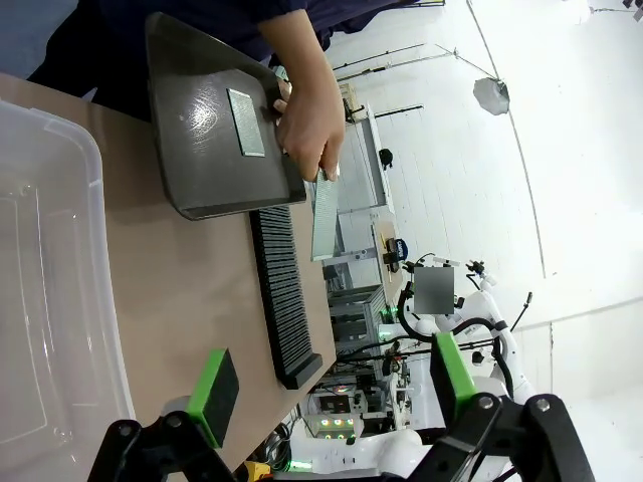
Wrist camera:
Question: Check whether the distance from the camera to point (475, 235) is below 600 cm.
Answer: Yes.

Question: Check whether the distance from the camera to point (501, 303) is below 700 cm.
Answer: Yes.

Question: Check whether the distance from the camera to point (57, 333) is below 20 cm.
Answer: No.

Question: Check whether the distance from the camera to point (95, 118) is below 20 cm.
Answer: No.

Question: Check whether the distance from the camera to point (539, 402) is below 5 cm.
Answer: No.

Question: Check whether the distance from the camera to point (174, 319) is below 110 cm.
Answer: Yes.

